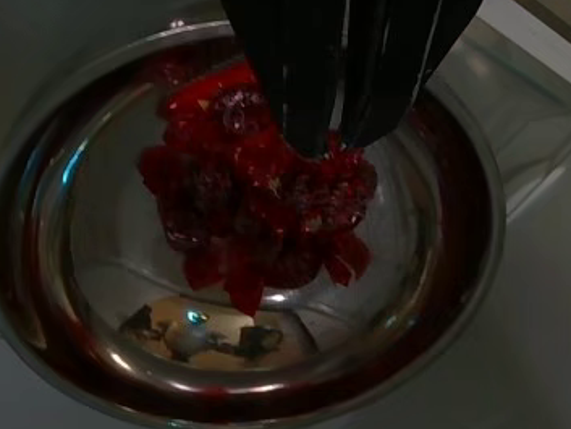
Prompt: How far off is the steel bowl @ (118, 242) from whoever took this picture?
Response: approximately 24.1 cm

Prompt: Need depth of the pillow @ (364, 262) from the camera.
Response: No pillow in view, so I can't say.

